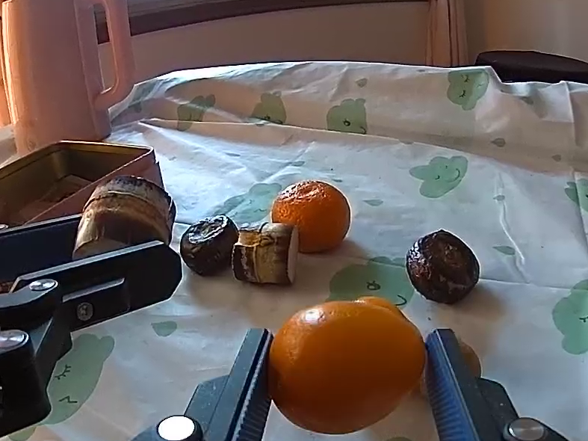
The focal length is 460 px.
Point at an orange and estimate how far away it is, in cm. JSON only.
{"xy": [343, 362], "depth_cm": 9.8}
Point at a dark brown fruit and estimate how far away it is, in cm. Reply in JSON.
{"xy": [443, 267], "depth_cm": 21.7}
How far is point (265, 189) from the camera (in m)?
0.347
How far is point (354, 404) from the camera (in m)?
0.097
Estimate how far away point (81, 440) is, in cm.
14.7
